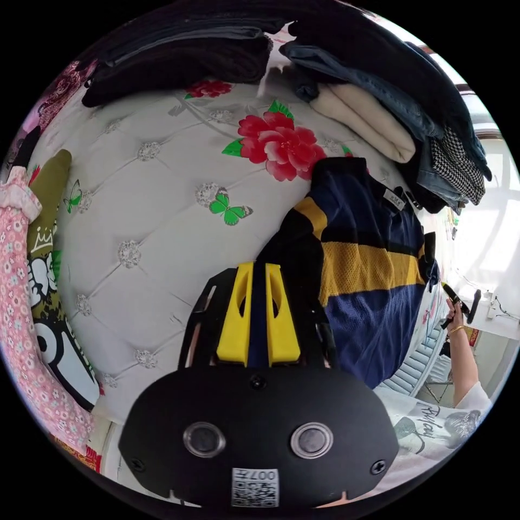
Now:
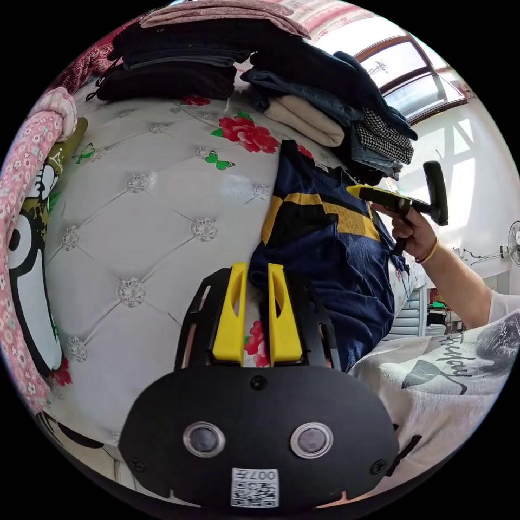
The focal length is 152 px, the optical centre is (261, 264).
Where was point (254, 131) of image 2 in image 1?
[293, 138]
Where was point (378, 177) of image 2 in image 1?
[440, 205]
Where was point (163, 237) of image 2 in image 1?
[165, 321]
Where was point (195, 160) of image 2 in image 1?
[195, 210]
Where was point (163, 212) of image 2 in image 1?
[161, 294]
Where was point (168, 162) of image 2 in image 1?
[160, 217]
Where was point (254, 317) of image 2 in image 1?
hidden
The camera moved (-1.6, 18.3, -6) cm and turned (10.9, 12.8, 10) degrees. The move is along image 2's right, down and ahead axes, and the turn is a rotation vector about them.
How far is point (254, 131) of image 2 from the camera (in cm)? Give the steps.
Same point in image 1: (293, 138)
Lens distortion: too large to triangulate
Depth ≈ 34.0 cm
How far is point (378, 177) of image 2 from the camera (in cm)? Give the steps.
Same point in image 1: (440, 205)
Lens distortion: too large to triangulate
Depth ≈ 58.7 cm
